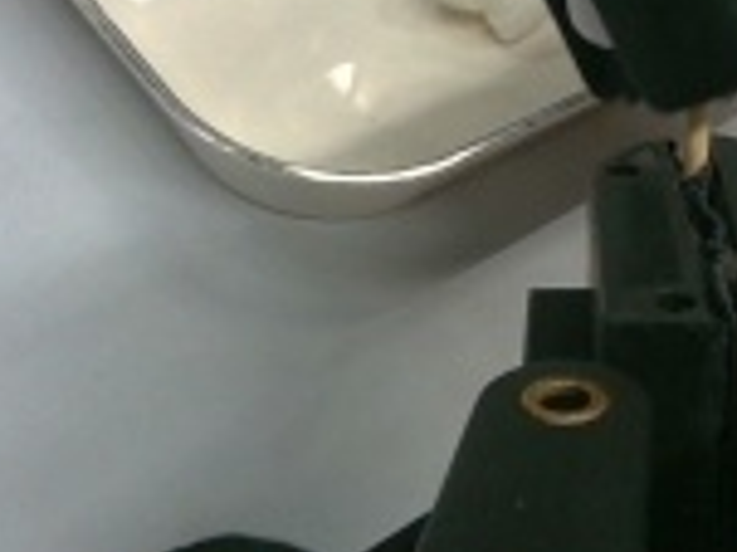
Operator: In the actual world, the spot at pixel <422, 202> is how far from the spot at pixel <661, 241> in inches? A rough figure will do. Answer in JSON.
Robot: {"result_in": 4}
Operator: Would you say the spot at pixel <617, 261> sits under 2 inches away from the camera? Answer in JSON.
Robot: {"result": false}
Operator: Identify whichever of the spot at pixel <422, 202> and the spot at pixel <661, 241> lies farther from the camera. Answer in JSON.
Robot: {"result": "spot at pixel <422, 202>"}
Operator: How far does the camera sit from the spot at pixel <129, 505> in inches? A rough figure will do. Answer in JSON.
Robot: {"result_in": 6}
